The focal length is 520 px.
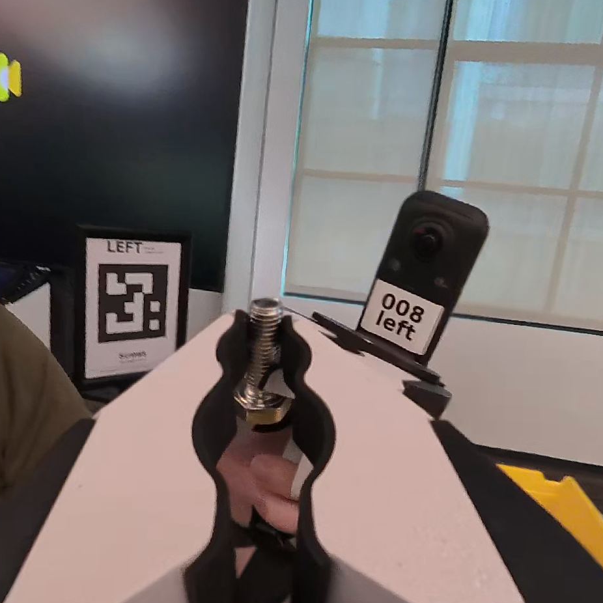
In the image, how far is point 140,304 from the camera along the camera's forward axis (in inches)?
40.23

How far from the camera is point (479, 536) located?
0.234 feet

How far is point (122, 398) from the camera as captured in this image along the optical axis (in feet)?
0.32

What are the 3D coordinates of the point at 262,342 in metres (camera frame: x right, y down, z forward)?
(-0.011, 0.013, 0.137)

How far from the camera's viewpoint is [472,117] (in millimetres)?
2953

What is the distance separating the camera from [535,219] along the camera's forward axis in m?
2.93

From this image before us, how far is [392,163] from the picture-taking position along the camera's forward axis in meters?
3.04

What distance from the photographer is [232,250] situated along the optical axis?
285.6cm

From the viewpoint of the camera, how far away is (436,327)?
0.929 ft

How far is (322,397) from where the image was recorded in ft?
0.33
